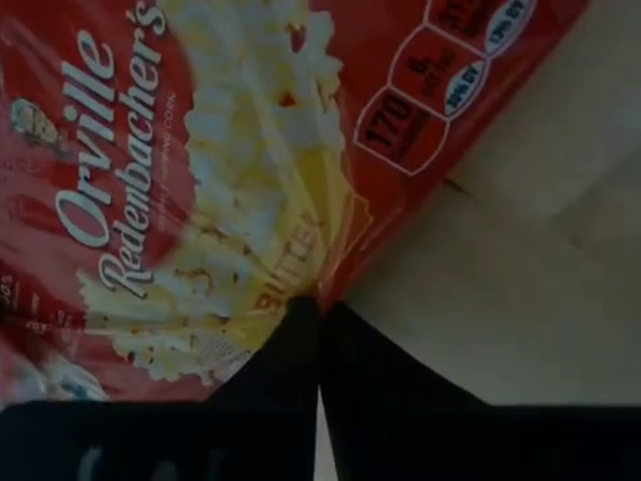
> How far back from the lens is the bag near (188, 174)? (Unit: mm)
102
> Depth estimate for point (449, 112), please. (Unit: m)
0.09
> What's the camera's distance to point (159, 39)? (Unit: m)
0.09
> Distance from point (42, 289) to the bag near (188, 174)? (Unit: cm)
6
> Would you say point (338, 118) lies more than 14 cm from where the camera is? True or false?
False
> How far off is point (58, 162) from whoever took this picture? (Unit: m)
0.11
